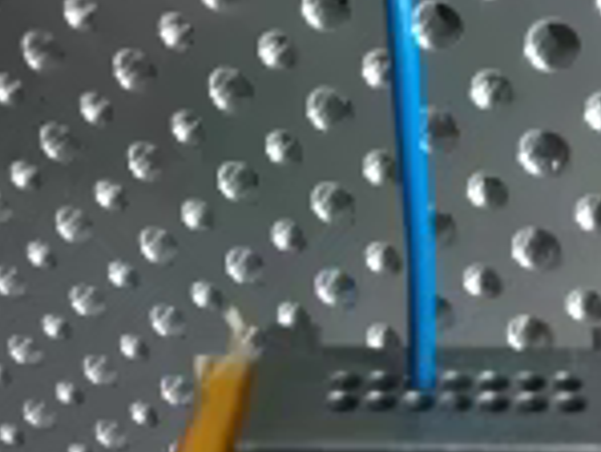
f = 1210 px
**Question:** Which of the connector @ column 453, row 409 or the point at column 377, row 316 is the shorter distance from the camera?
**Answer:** The connector @ column 453, row 409

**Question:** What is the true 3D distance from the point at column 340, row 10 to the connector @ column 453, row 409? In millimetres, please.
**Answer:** 120 millimeters

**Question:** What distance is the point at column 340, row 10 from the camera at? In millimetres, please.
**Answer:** 213 millimeters

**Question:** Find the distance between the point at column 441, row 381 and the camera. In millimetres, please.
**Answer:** 109 millimeters

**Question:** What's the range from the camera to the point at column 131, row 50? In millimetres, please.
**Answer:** 233 millimeters

